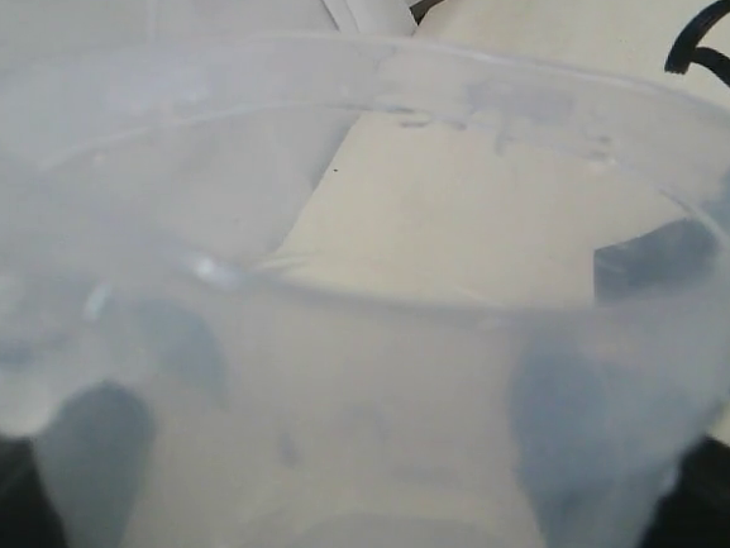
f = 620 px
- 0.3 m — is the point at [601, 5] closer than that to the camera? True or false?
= False.
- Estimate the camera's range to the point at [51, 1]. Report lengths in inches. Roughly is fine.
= 18
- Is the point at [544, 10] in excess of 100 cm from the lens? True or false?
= False.
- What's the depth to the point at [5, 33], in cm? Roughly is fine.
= 43
